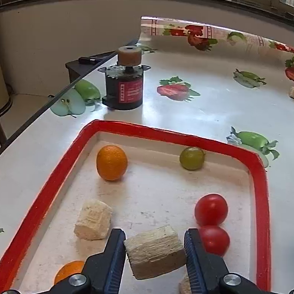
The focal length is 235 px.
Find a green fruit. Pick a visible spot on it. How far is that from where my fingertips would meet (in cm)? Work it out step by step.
Where the fingertips would meet: at (153, 236), depth: about 13.1 cm
Green fruit: at (191, 158), depth: about 25.1 cm
Ahead = object depth - fingertip depth = 25.1 - 13.1 = 12.0 cm
Right of the fingertips: about 4.1 cm
Down from the fingertips: about -5.3 cm
Total distance = sqrt(ahead^2 + right^2 + down^2) = sqrt(12.0^2 + 4.1^2 + (-5.3)^2) = 13.7 cm
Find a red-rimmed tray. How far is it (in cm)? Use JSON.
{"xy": [261, 215], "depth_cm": 20.7}
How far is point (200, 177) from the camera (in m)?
0.256
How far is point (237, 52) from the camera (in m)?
0.505
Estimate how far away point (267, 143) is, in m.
0.311
